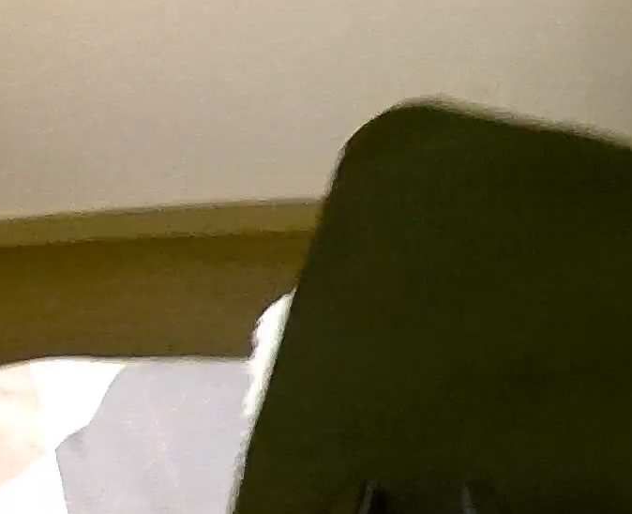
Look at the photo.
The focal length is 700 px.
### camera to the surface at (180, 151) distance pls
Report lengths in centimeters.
130.8cm.

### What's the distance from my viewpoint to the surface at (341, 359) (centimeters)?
18.5cm.

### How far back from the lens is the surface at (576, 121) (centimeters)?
117.6cm.

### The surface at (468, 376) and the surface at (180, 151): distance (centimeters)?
119.5cm.

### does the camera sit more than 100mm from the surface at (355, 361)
Yes.

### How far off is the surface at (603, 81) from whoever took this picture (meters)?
1.114m.

